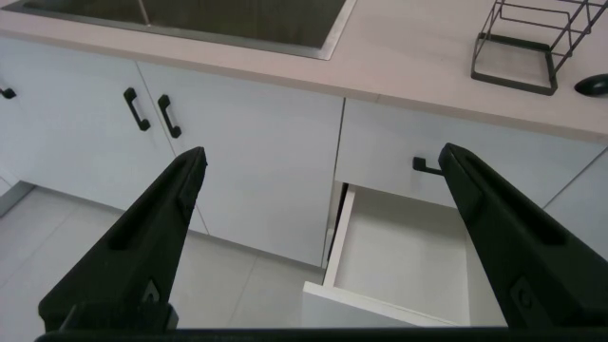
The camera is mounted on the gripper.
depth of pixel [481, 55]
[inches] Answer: About 20.6 in.
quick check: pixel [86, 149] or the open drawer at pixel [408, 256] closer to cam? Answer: The open drawer at pixel [408, 256].
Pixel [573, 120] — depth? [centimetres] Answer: About 41.3 cm.
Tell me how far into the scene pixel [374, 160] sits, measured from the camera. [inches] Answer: About 22.3 in.
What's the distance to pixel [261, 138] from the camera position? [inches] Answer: About 23.8 in.
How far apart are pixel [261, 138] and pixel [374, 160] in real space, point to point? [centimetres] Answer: About 22.1 cm.
